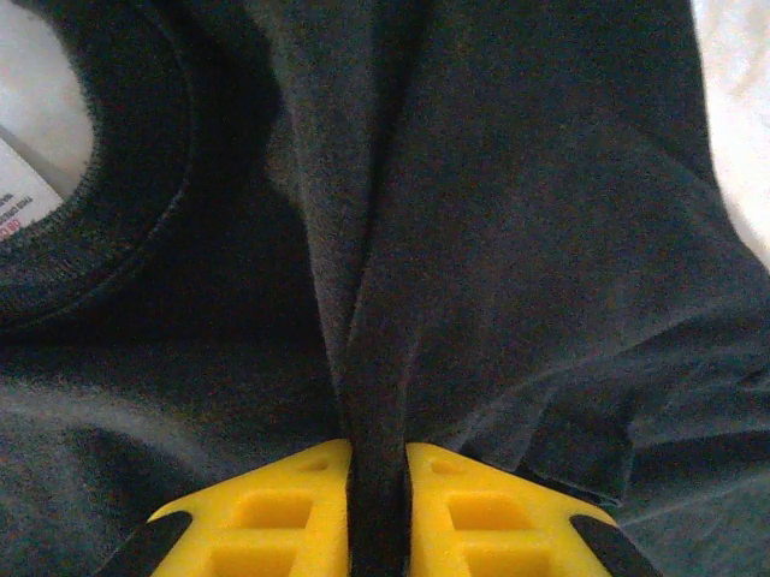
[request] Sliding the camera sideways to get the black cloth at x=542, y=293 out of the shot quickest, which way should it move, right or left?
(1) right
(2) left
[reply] (2)
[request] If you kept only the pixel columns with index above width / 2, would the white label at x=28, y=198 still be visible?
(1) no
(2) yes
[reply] (1)
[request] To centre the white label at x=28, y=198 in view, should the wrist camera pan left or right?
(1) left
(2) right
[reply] (1)
